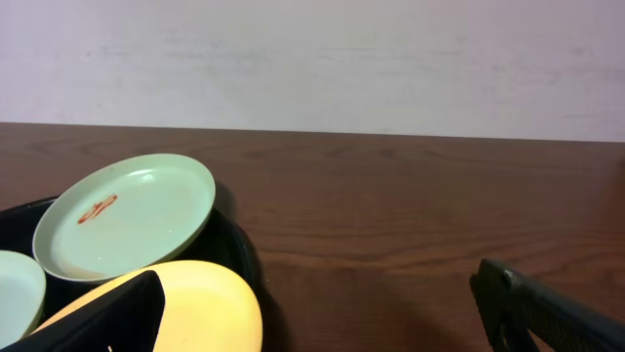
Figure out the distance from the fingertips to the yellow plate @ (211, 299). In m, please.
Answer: 0.188 m
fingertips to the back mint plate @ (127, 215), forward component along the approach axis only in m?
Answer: 0.232 m
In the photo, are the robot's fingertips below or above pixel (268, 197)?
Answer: below
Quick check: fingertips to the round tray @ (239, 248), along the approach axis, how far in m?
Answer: 0.183 m
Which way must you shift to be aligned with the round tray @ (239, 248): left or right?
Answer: left
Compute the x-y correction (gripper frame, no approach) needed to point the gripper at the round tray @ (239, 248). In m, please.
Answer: left: 0.070 m and down: 0.126 m
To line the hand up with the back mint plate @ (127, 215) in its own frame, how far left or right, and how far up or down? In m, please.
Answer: left: 0.208 m and down: 0.119 m
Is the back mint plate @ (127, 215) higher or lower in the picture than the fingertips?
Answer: higher
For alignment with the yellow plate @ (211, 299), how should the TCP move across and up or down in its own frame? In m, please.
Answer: left: 0.079 m and down: 0.125 m
